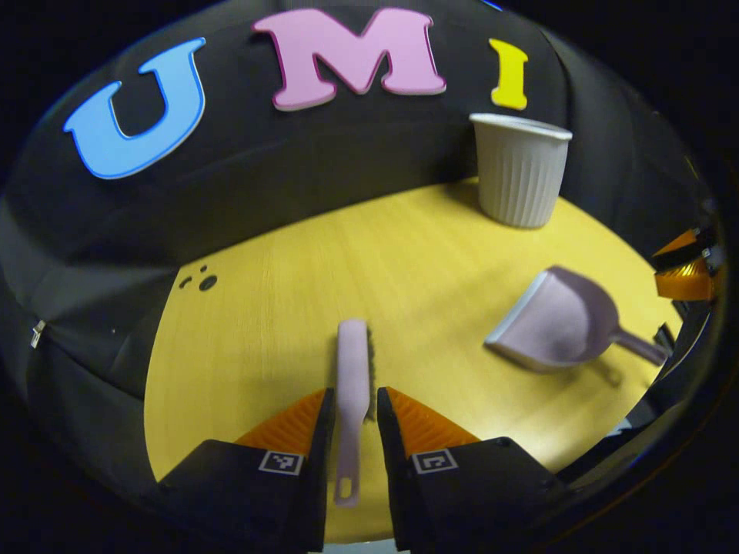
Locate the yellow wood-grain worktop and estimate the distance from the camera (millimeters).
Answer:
(287, 292), 364 millimeters

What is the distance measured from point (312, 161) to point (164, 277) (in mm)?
464

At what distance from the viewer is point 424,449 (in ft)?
0.24

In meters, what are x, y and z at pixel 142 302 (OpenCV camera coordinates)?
(-0.544, 0.068, 0.401)

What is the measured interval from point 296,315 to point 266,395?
133 mm

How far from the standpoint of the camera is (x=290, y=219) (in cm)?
46.7

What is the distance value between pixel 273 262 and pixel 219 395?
27.7 cm

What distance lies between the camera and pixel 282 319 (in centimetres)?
32.8

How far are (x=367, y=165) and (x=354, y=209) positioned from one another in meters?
0.13

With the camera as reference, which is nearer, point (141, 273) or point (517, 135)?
point (517, 135)

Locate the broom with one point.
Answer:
(352, 368)

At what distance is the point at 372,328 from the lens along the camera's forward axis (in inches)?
11.90

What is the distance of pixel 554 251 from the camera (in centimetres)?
35.3

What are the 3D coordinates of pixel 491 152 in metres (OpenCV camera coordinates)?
(0.225, -0.252, 0.351)

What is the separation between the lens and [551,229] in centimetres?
39.9

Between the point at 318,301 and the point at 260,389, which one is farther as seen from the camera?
the point at 318,301

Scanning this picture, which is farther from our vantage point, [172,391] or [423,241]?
[423,241]

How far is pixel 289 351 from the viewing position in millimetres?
290

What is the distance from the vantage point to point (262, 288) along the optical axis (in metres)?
0.38
